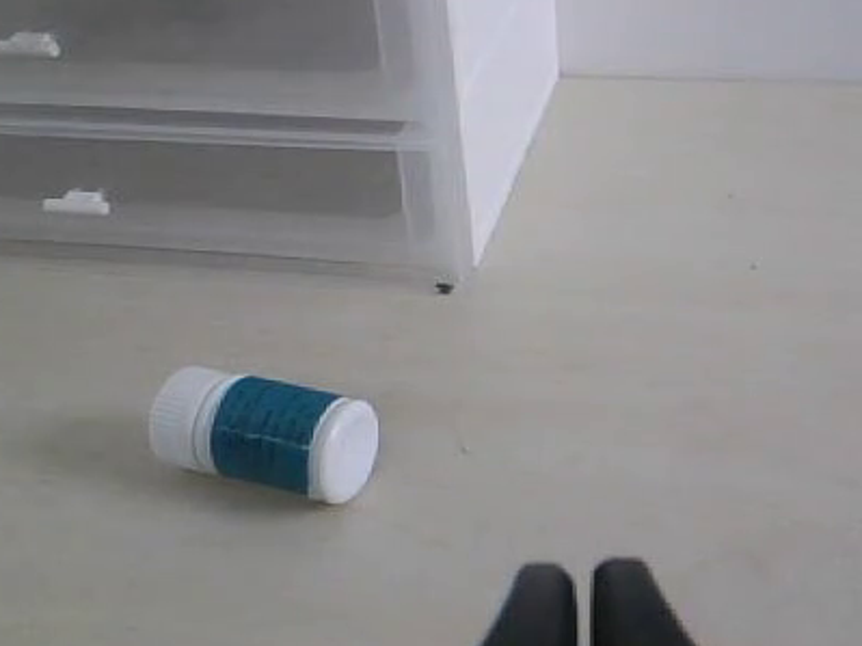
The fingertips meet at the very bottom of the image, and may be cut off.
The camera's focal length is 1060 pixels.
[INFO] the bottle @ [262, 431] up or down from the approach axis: down
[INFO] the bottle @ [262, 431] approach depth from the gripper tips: 22.8 cm
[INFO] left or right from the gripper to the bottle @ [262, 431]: left
